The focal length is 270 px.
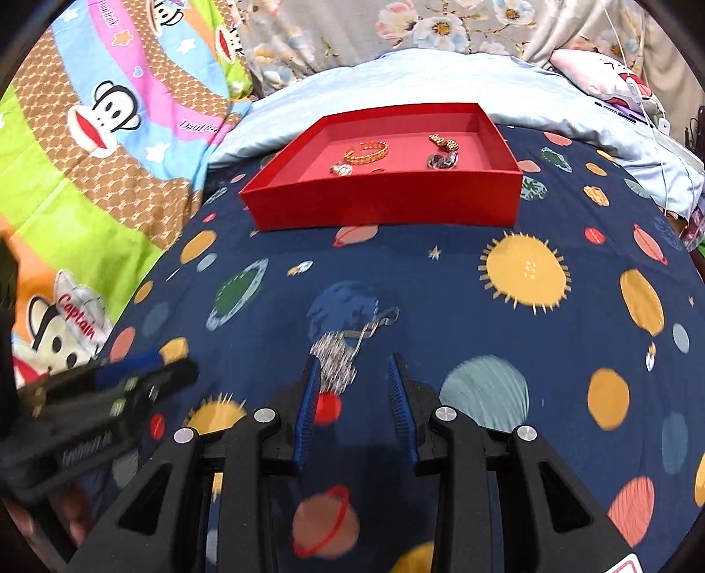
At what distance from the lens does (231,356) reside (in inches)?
7.07

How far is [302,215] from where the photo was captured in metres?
0.23

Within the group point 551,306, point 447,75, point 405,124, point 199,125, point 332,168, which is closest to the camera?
point 551,306

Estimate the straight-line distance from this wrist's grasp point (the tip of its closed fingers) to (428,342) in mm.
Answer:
49

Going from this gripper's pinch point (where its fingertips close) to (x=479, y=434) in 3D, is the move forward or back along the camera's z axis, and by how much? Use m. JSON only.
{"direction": "back", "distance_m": 0.063}

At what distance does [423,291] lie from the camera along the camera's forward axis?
176 mm

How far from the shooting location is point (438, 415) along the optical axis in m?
0.07

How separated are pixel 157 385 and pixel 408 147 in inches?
14.45

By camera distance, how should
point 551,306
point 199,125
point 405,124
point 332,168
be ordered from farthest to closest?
1. point 199,125
2. point 405,124
3. point 332,168
4. point 551,306

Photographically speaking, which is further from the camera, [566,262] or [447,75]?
[447,75]

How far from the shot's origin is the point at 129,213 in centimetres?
34.3

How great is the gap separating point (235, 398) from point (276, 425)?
0.341 feet

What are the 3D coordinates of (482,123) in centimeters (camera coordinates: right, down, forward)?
(16.7, -22.6, 27.5)

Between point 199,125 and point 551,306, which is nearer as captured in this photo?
point 551,306

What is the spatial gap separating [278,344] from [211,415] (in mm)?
70

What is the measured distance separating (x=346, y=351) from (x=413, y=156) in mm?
260

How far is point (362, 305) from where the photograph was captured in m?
0.18

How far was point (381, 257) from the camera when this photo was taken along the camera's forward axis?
7.96 inches

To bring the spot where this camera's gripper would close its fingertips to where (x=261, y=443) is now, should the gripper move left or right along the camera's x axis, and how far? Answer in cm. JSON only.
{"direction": "left", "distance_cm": 2.7}

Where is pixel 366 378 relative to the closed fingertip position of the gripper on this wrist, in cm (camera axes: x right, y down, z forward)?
(0.6, 0.9, 1.9)

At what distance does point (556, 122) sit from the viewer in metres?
0.27

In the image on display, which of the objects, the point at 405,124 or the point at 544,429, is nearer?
the point at 544,429

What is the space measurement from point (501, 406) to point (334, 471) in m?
0.09

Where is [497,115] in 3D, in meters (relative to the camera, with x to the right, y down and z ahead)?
(0.218, -0.275, 0.305)

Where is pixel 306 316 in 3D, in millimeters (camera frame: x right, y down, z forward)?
(-33, 14, 186)

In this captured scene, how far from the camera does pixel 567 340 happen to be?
0.13 meters

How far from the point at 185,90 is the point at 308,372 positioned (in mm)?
855
